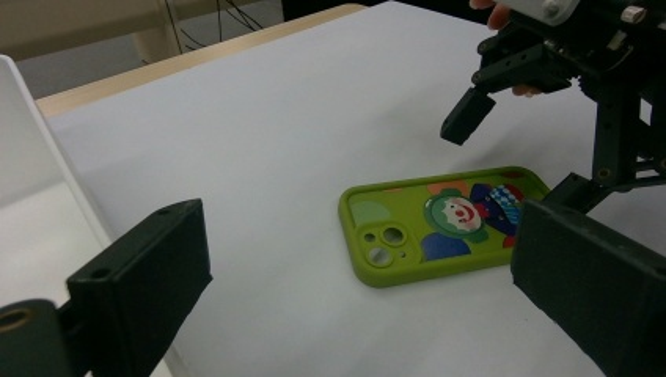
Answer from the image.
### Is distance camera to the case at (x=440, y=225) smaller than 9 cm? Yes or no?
no

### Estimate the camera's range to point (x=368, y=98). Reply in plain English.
Point (x=368, y=98) appears at a camera distance of 36.8 cm.

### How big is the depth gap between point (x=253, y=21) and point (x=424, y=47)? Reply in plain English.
Seen from the camera, point (x=253, y=21) lies further off than point (x=424, y=47) by about 142.3 cm.

